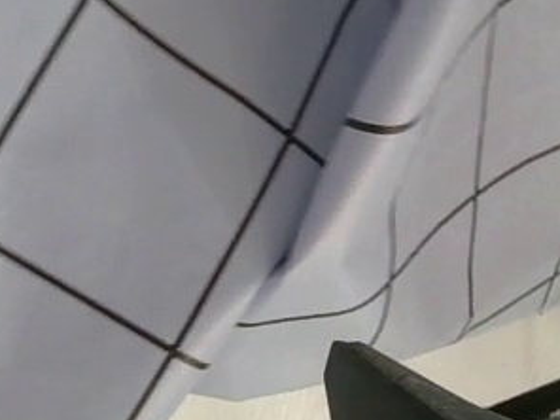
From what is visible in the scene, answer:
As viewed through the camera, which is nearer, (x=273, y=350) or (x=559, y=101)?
(x=273, y=350)

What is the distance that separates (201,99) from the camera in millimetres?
272

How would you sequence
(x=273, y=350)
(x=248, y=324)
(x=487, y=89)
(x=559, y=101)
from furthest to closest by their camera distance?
(x=559, y=101)
(x=487, y=89)
(x=273, y=350)
(x=248, y=324)

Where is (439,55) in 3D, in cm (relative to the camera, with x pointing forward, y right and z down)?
(25.3, 4.4, -4.4)

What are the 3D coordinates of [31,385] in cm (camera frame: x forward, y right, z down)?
(24.6, -7.8, 5.5)

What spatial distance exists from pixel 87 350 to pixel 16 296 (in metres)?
0.03

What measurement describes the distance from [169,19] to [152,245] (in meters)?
0.07

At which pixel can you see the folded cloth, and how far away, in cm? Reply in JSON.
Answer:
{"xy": [86, 87], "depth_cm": 25.3}

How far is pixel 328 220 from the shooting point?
271 millimetres

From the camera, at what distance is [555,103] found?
0.42 m

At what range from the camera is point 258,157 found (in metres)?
0.28

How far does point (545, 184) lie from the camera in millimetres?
449

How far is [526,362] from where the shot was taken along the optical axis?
0.55m

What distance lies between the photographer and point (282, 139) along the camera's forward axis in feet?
0.93

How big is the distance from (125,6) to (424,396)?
0.601 feet

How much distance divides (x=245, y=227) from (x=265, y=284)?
0.02 m

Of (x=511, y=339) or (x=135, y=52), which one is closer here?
(x=135, y=52)

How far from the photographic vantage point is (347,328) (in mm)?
325
